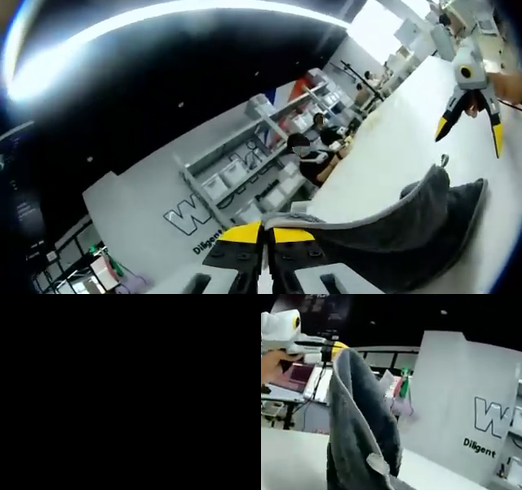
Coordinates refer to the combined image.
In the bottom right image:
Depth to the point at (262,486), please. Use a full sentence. The depth at the point at (262,486) is 0.7 ft.
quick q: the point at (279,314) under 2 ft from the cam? yes
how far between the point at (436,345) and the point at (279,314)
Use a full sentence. In the real scene, the point at (436,345) and the point at (279,314) are separated by 9.9 ft, point to point.
